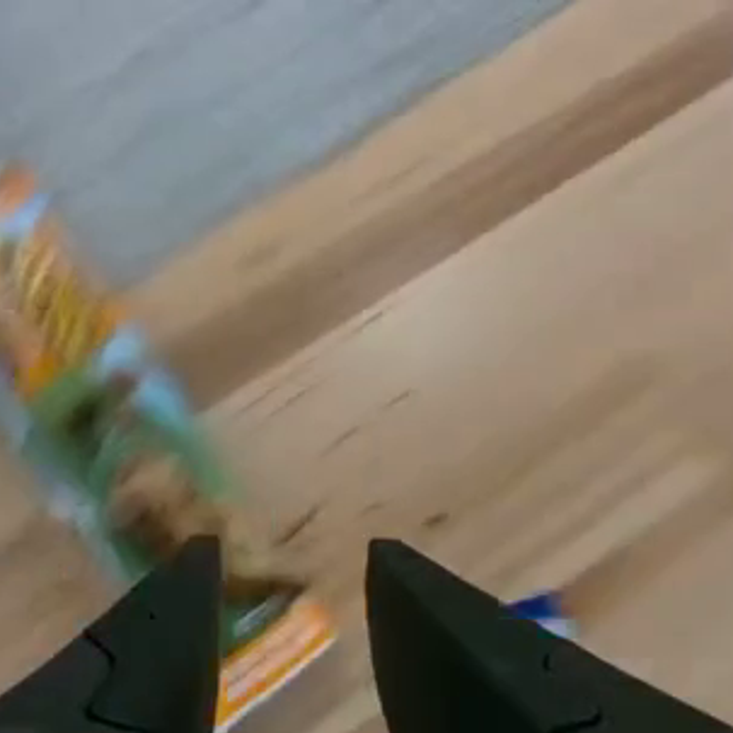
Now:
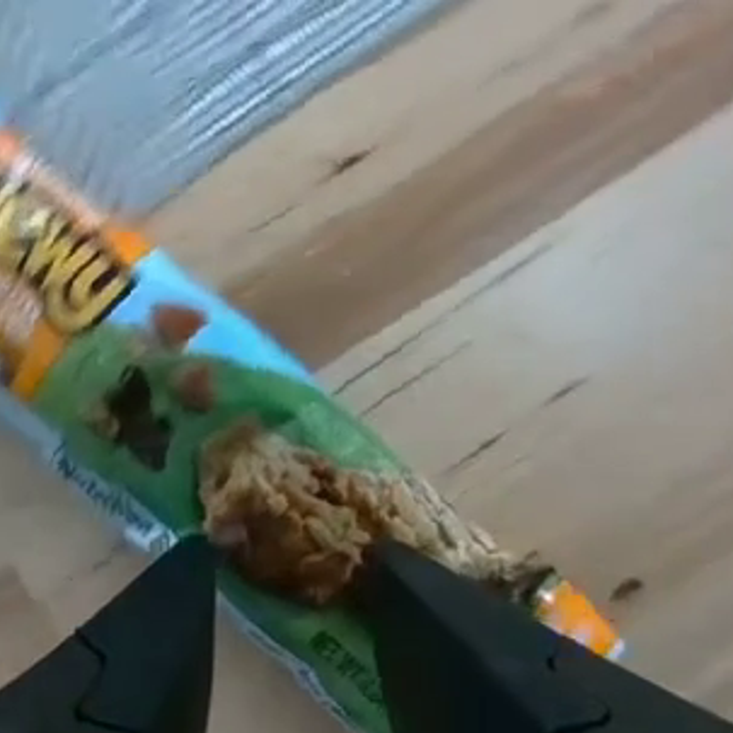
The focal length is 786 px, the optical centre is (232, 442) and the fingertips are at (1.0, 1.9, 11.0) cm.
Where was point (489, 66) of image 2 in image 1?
[355, 196]
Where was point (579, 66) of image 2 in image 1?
[406, 199]
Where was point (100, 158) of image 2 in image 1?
[101, 249]
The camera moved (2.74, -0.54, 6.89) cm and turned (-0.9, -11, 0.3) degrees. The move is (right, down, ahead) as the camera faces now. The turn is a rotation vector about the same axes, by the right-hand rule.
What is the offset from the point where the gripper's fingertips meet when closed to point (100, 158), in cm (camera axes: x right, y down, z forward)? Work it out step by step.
Match in image 1: (101, 249)
Lens distortion: small
Corrected for the turn = (101, 249) rotated by (0.9, 11, -0.3) degrees = (252, 239)
Parallax in x = 252 - 100 = 152 px
Pixels from centre = 252 - 232 = 20 px
Depth = (focal length · move right - pixels from centre · move ahead) / parallax = (786 · 2.74 - 20 · 6.89) / 152 = (2153.64 - 137.8) / 152 = 2015.84 / 152 = 13.3 cm
Right of the camera = (x - centre x) · depth / focal length = (100 - 232) · 13.3 / 786 = -2.2 cm
Down from the camera = (y - centre y) · depth / focal length = (158 - 442) · 13.3 / 786 = -4.8 cm
Offset = (right, down, depth) - fingertips = (-2.2, -4.8, 13.3) - (1.0, 1.9, 11.0) = (-3.2, -6.7, 2.3) cm
If I closed now, would that point be between the fingertips? no
